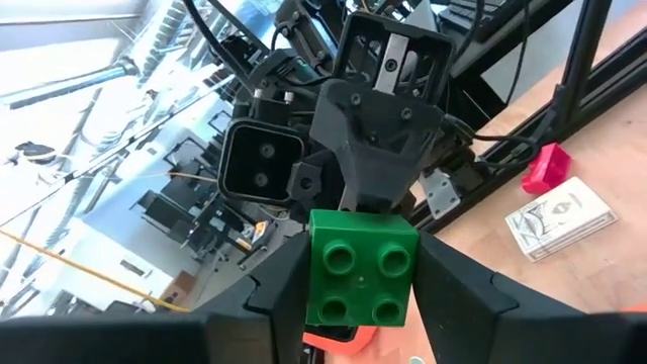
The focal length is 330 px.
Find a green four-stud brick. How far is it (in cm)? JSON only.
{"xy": [361, 270], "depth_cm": 9.4}
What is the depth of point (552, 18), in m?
0.657
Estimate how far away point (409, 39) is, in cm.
16.2
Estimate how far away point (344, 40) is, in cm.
17.2
